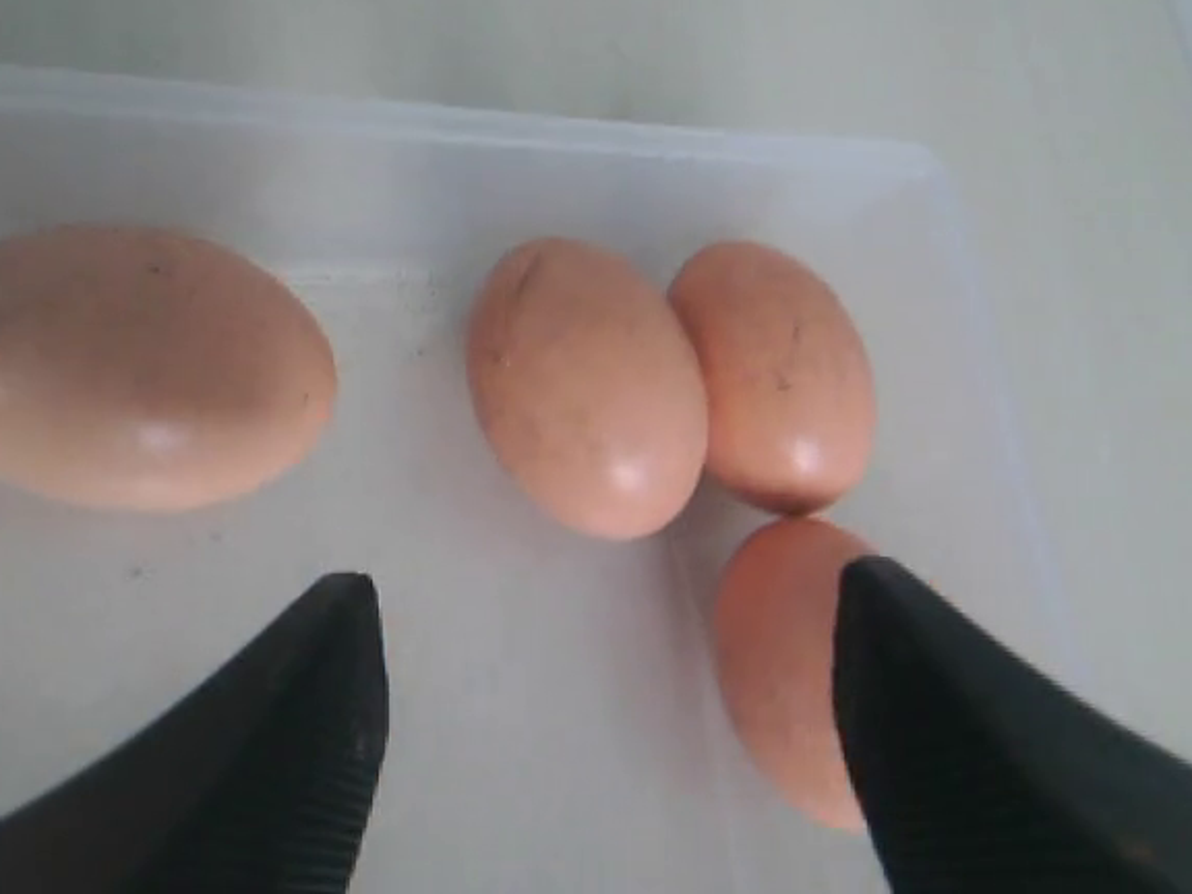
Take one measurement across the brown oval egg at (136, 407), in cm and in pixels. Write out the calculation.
True size ≈ 4.0 cm
Opposite edges: (136, 228), (136, 508)
Apparent size = 508 − 228 = 280 px
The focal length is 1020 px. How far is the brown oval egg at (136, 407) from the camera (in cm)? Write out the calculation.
Depth = focal length × true size / apparent size = 1020 × 4.0 / 280 = 14.6 cm
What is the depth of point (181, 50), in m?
0.20
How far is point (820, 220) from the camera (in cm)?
27.8
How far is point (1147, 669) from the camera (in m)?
0.30
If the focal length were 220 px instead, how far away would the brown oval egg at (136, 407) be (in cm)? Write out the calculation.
Depth = focal length × true size / apparent size = 220 × 4.0 / 280 = 3.1 cm
